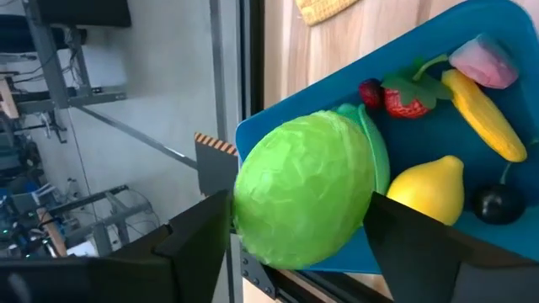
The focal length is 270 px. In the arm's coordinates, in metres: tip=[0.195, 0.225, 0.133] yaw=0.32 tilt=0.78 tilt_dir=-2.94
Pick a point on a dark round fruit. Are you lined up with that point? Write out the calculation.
Dark round fruit: at (497, 203)
Spot straight below the gripper: (297, 202)
Error right in the image ≈ 0.057 m
Error up in the image ≈ -0.020 m
Image right, in the arm's axes = (cos(yaw), sin(yaw)) = (cos(0.32), sin(0.32)) = (0.949, 0.315)
Image up, in the arm's axes = (-sin(yaw), cos(yaw)) = (-0.315, 0.949)
Move = error right × image right + error up × image up = 0.057 × (0.949, 0.315) + (-0.020) × (-0.315, 0.949) = (0.060, -0.001) m
New position = tip + move = (0.195, 0.225) + (0.060, -0.001) = (0.255, 0.224) m
Distance to move = √(0.060² + (-0.001)²) = 0.060 m
Lined up (within 0.02 m)? 0.060 ≥ 0.02, so no
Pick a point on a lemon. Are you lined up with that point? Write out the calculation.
Lemon: at (428, 193)
Spot straight below the gripper: (297, 202)
Error right in the image ≈ 0.026 m
Error up in the image ≈ -0.016 m (measured parallel to the ground, though from here the point appears above the landing spot)
Image right, in the arm's axes = (cos(yaw), sin(yaw)) = (cos(0.32), sin(0.32)) = (0.949, 0.315)
Image up, in the arm's axes = (-sin(yaw), cos(yaw)) = (-0.315, 0.949)
Move = error right × image right + error up × image up = 0.026 × (0.949, 0.315) + (-0.016) × (-0.315, 0.949) = (0.030, -0.007) m
New position = tip + move = (0.195, 0.225) + (0.030, -0.007) = (0.225, 0.218) m
Distance to move = √(0.030² + (-0.007)²) = 0.031 m
Lined up (within 0.02 m)? 0.031 ≥ 0.02, so no
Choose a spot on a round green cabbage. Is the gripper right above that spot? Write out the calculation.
Round green cabbage: at (304, 200)
Spot straight below the gripper: (297, 202)
Error right in the image ≈ 0.018 m
Error up in the image ≈ 0.012 m
Image right, in the arm's axes = (cos(yaw), sin(yaw)) = (cos(0.32), sin(0.32)) = (0.949, 0.315)
Image up, in the arm's axes = (-sin(yaw), cos(yaw)) = (-0.315, 0.949)
Move = error right × image right + error up × image up = 0.018 × (0.949, 0.315) + 0.012 × (-0.315, 0.949) = (0.013, 0.017) m
New position = tip + move = (0.195, 0.225) + (0.013, 0.017) = (0.208, 0.242) m
Distance to move = √(0.013² + 0.017²) = 0.021 m
Lined up (within 0.02 m)? 0.021 ≥ 0.02, so no
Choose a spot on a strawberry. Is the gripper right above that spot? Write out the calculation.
Strawberry: at (404, 96)
Spot straight below the gripper: (297, 202)
Error right in the image ≈ 0.003 m
Error up in the image ≈ 0.038 m
Image right, in the arm's axes = (cos(yaw), sin(yaw)) = (cos(0.32), sin(0.32)) = (0.949, 0.315)
Image up, in the arm's axes = (-sin(yaw), cos(yaw)) = (-0.315, 0.949)
Move = error right × image right + error up × image up = 0.003 × (0.949, 0.315) + 0.038 × (-0.315, 0.949) = (-0.009, 0.037) m
New position = tip + move = (0.195, 0.225) + (-0.009, 0.037) = (0.186, 0.262) m
Distance to move = √((-0.009)² + 0.037²) = 0.038 m
Lined up (within 0.02 m)? 0.038 ≥ 0.02, so no
